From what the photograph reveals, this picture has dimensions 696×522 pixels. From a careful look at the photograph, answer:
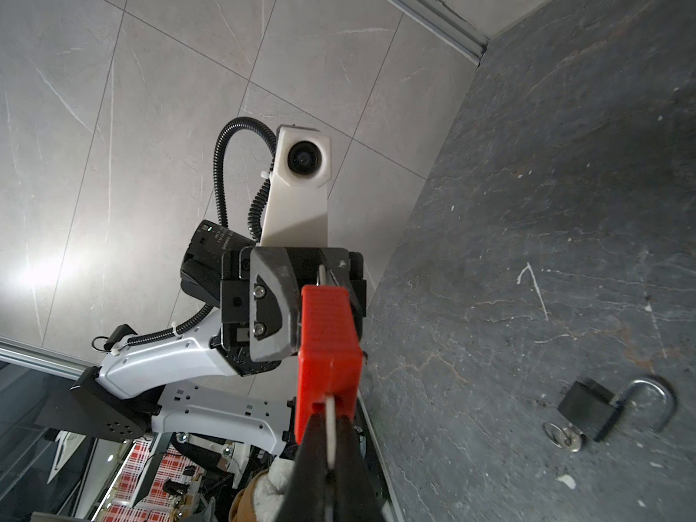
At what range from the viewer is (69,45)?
0.535 m

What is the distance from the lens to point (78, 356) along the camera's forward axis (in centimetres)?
66.9

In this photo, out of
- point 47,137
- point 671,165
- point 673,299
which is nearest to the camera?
point 673,299

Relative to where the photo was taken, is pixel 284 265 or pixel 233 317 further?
pixel 233 317

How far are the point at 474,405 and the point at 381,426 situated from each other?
0.199m

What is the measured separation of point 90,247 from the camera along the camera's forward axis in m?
0.622

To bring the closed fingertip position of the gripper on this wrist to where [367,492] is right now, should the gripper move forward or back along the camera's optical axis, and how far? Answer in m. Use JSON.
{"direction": "back", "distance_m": 0.032}

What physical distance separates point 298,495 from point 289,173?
157mm

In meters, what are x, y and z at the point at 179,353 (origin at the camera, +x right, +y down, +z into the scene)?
(-0.199, 0.103, 0.332)

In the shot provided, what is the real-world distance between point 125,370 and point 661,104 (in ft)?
2.066

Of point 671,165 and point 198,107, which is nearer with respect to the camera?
point 671,165

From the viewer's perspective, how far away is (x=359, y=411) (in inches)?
21.91

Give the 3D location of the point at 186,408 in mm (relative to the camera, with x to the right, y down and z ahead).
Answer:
(-240, 204, 417)

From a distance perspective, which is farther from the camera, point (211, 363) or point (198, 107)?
point (198, 107)

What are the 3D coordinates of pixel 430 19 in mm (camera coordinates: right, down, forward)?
(177, -493, 649)

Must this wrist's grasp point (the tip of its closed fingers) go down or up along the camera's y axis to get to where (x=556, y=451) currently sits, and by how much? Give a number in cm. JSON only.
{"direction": "down", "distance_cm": 10.0}

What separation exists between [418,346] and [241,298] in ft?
1.172

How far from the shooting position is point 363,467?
6.9 cm

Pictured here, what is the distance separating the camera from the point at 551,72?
0.423m

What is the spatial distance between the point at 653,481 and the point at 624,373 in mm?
65

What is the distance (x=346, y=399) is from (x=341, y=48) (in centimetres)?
72.6

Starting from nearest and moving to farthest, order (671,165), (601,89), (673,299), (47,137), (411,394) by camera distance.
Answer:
(673,299)
(671,165)
(601,89)
(411,394)
(47,137)

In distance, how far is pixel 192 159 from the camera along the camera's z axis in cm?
62.7

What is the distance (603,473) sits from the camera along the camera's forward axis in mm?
227

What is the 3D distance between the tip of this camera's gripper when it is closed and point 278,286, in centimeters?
7.6

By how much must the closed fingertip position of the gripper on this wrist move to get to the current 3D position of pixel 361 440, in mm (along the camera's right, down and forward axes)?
(28, 235, 405)

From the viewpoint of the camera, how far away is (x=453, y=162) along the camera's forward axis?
1.907ft
